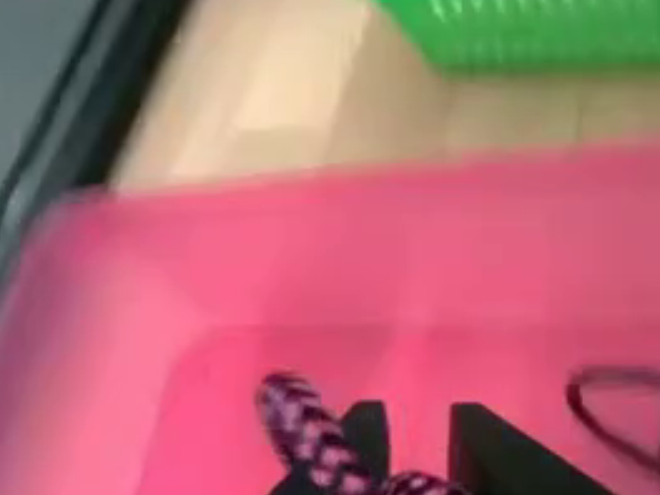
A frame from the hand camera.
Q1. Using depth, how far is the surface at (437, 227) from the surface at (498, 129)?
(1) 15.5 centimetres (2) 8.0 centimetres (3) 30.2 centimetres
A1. 2

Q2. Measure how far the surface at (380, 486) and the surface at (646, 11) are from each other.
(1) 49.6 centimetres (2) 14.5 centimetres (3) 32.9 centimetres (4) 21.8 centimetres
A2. 4

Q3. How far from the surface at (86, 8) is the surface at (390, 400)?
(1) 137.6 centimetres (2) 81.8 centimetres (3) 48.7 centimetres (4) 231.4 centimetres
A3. 4

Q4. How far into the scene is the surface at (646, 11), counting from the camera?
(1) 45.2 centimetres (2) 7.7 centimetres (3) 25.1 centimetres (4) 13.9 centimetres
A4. 3

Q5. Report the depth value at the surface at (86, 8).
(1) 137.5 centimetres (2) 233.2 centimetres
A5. 2

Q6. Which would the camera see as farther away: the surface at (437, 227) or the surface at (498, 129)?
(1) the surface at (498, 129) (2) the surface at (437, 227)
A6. 1

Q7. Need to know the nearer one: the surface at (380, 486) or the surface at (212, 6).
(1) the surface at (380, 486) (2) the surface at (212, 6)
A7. 1

